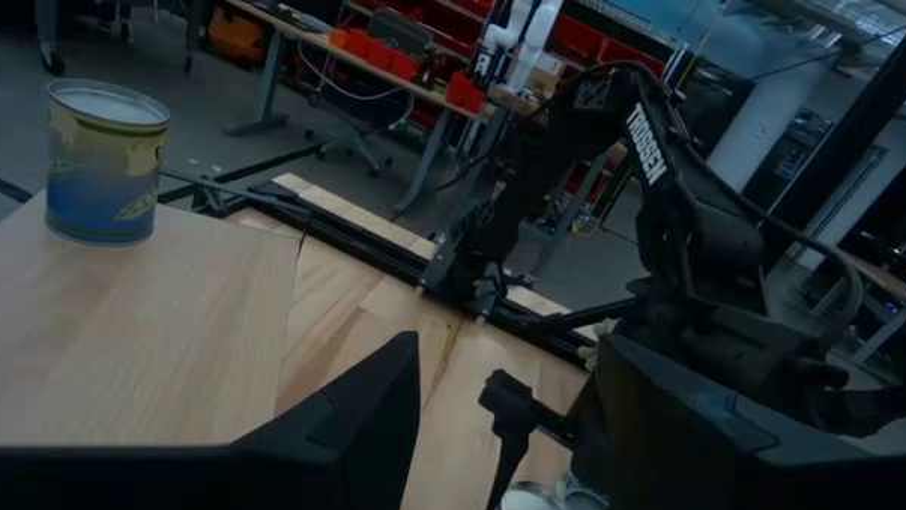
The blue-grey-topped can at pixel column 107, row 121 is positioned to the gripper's left.
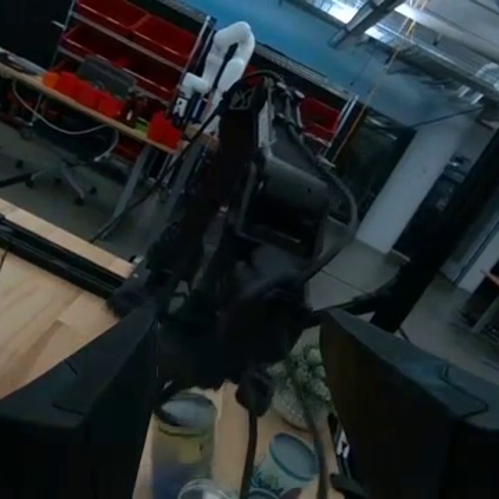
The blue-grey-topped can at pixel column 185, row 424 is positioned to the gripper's left.
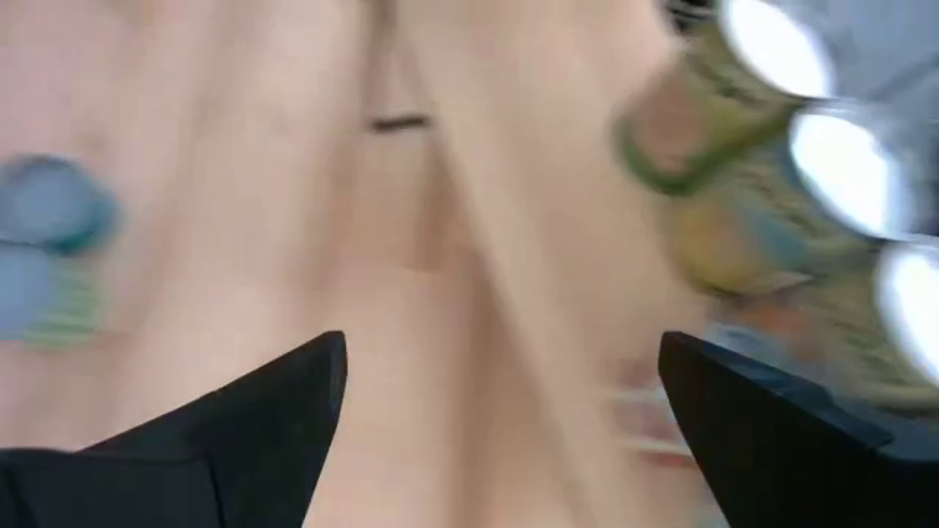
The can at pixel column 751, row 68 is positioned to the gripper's right.
